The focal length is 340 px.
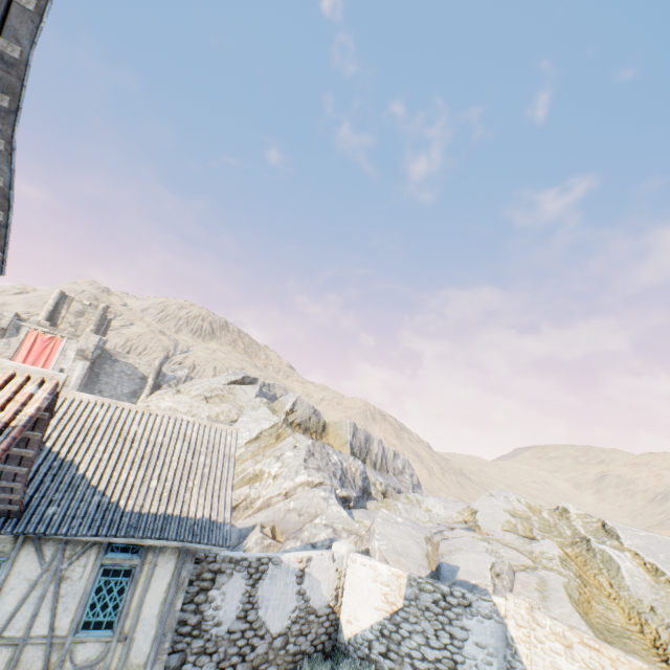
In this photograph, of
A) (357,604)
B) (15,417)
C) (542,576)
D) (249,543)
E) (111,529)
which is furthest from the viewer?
(249,543)

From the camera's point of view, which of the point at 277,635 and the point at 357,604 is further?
the point at 357,604

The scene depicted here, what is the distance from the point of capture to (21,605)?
6.88 metres

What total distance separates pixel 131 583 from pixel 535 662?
10740 millimetres

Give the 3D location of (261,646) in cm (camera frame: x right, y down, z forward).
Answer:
(-214, 901, 970)

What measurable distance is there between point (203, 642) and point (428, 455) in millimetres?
77621

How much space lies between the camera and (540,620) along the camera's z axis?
932 cm

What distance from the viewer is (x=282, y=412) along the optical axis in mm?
33688

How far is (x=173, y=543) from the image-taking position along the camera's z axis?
8.11 m

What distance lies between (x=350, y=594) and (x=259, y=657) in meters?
3.52

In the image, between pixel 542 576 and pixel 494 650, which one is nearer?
pixel 494 650

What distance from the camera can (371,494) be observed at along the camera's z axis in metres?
28.4

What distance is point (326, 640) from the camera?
440 inches

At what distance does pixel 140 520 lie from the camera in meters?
8.09

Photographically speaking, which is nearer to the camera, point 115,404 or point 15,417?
point 15,417

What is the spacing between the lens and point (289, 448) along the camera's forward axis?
26219 mm

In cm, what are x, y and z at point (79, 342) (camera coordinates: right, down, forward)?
(-2739, 84, 3584)

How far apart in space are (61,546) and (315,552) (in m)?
7.43

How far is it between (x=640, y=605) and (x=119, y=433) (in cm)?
1759

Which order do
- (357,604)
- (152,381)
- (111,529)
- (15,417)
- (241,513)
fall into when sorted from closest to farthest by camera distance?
(15,417), (111,529), (357,604), (241,513), (152,381)

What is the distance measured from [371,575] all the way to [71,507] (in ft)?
31.4

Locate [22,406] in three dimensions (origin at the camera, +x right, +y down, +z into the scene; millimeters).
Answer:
(-5018, 1151, 5379)

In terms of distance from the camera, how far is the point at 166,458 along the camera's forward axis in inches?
382
